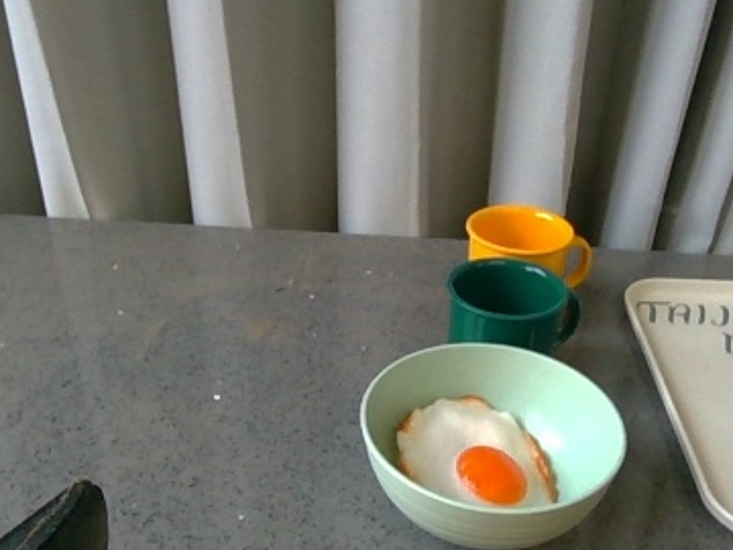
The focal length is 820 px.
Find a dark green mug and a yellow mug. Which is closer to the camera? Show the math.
Dark green mug: at (532, 298), depth ≈ 52.3 cm
Yellow mug: at (532, 235), depth ≈ 61.1 cm
Compare the depths: 52.3 < 61.1
Answer: dark green mug
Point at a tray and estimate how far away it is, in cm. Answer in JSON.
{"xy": [723, 343], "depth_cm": 57.0}
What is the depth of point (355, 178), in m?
0.69
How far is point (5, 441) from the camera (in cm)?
47.7
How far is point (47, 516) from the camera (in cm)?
8.9
